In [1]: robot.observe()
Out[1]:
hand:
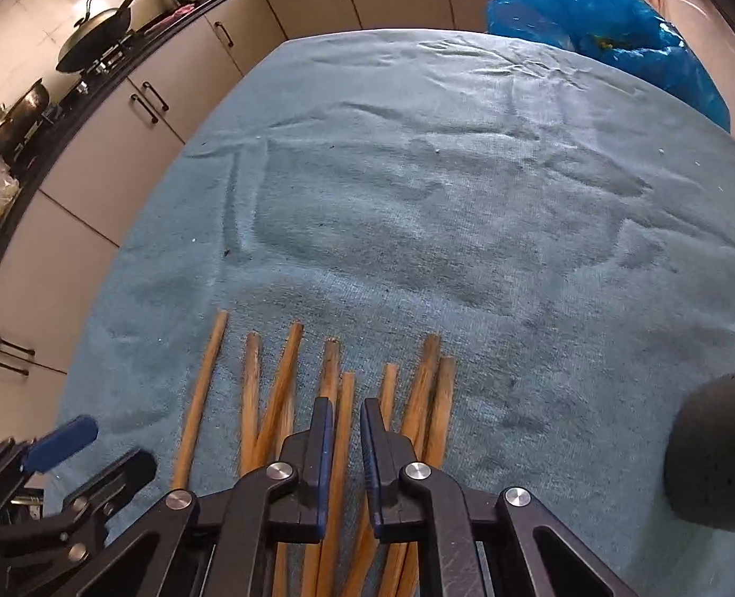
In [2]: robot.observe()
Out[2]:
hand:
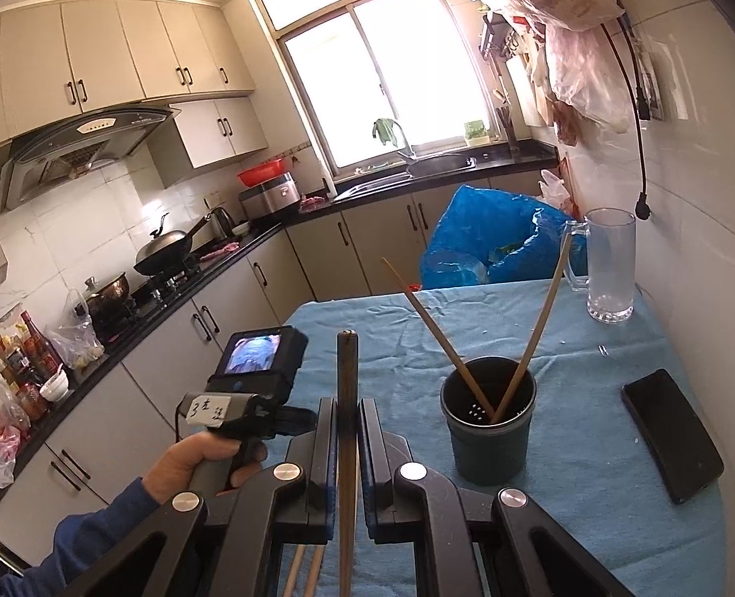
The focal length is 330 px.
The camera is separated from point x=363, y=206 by 156.0 centimetres.
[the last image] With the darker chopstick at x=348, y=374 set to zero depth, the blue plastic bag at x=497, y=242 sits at 69.5 centimetres.
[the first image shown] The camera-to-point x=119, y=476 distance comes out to 9.1 centimetres.
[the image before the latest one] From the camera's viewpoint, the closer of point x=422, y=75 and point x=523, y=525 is point x=523, y=525.
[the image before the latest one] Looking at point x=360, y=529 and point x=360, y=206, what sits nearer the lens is point x=360, y=529.
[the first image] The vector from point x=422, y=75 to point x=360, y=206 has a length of 15.8 centimetres.
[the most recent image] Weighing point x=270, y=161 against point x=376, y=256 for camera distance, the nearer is point x=376, y=256.
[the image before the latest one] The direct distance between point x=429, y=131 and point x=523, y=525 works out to 21.9 centimetres.
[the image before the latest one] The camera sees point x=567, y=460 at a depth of 11.1 centimetres.
